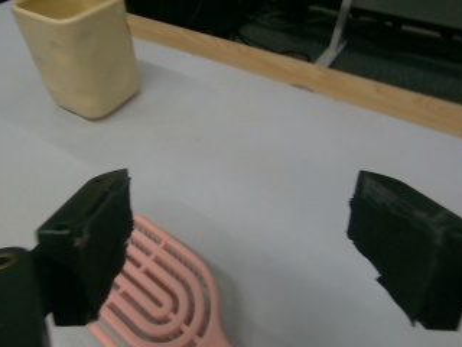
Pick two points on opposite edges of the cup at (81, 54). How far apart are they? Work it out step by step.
Actual size ≈ 9.9 cm
Opposite edges: (34, 63), (132, 46)
Size in the image = √((132 - 34)² + (63 - 46)²) = 99 px
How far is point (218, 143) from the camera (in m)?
0.321
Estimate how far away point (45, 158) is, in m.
0.310
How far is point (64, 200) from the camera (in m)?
0.276
